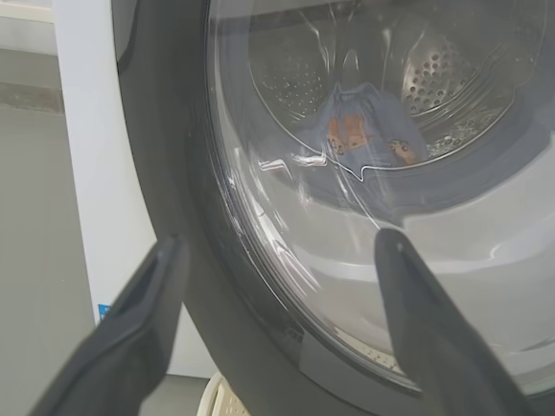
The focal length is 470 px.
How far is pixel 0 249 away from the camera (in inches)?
30.31

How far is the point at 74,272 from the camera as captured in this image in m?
0.734

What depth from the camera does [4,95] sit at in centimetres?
111.5

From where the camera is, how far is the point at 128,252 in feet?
1.627

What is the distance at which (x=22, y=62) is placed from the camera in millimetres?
1162

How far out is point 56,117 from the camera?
113.7cm

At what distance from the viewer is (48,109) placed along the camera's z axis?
3.763ft
